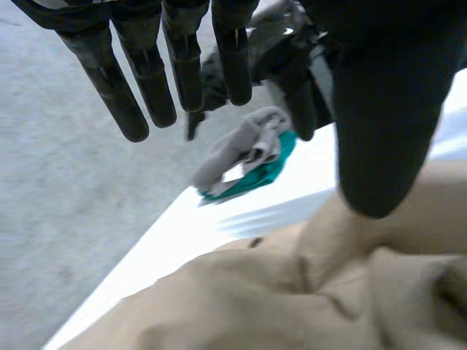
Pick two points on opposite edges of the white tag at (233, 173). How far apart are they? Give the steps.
Real size ≈ 5.2 cm
Endpoints: (221, 180), (243, 169)
Size in the image = √((243 - 221)² + (180 - 169)²) = 25 px
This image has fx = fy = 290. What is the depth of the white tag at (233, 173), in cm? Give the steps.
Depth = focal length · real size / size in the image = 290 · 5.2 / 25 = 60.3 cm
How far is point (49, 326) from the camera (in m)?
0.562
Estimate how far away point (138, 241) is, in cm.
75.9
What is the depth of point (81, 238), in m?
0.654
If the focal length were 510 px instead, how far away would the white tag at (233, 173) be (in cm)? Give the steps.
Depth = focal length · real size / size in the image = 510 · 5.2 / 25 = 106.1 cm
